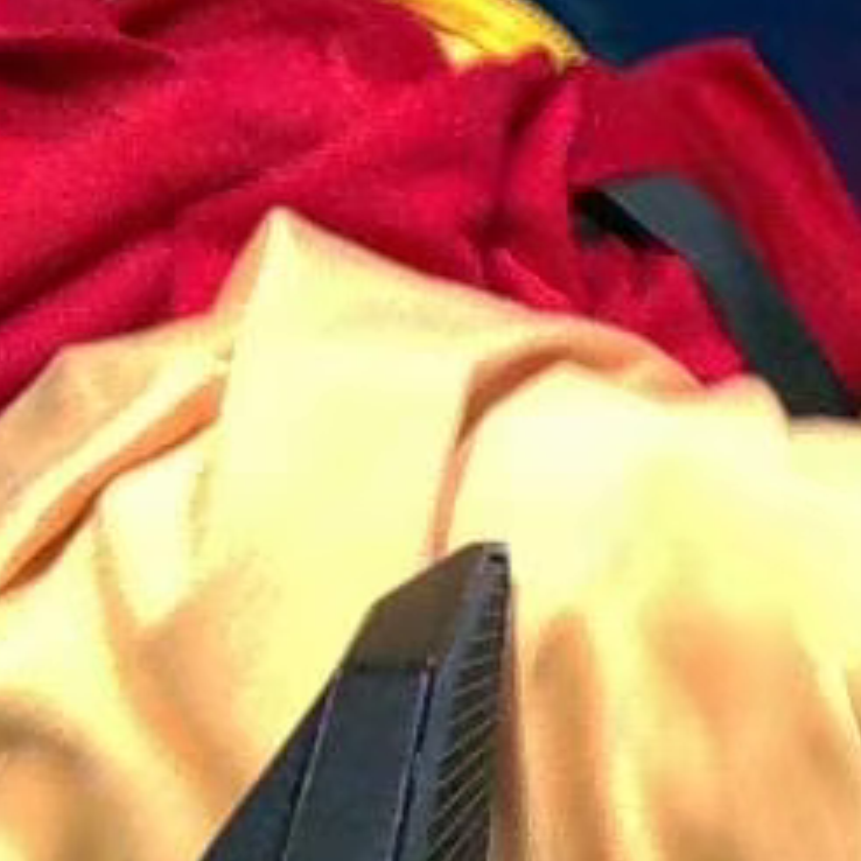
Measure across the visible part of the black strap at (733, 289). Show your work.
Physical size ≈ 7.7 cm
Edges: (625, 183), (853, 406)
Apparent size = √((853 − 625)² + (406 − 183)²) = 319 px
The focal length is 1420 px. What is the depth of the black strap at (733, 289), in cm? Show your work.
Distance = focal length × physical size / apparent size = 1420 × 7.7 / 319 = 34.3 cm
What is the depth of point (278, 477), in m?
0.135
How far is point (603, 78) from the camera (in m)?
0.363
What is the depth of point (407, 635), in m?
0.093
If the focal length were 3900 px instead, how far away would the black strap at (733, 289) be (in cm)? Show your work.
Distance = focal length × physical size / apparent size = 3900 × 7.7 / 319 = 94.1 cm
